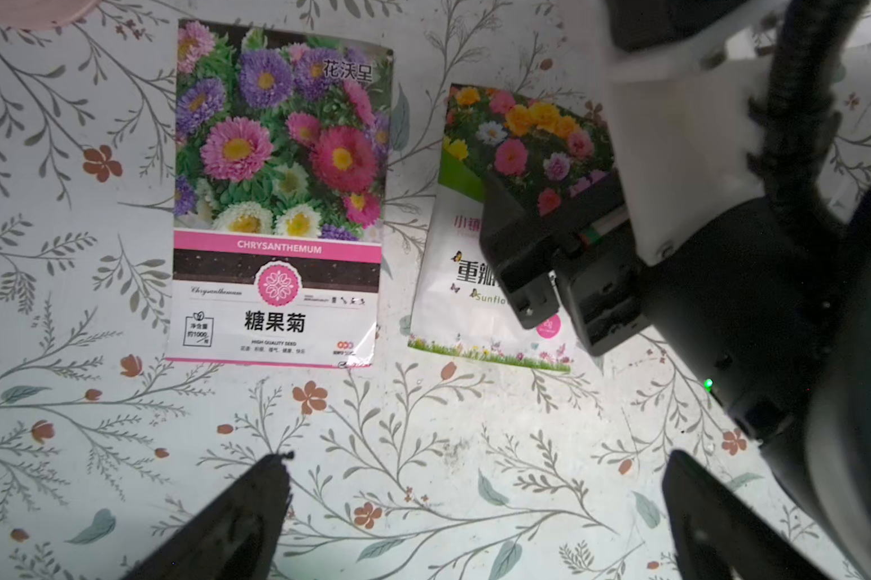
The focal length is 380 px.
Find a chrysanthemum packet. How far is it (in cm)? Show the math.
Position in the image: (282, 99)
Endpoints: (175, 190), (380, 199)
Size in pixels = √((380 - 175)² + (199 - 190)²) = 205 px
Real size ≈ 11.2 cm
Depth = focal length × real size / size in pixels = 380 × 11.2 / 205 = 20.8 cm
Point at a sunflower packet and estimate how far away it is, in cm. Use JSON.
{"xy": [511, 137], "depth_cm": 22.1}
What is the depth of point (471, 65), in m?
0.221
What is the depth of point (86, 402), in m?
0.213
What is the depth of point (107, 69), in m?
0.202
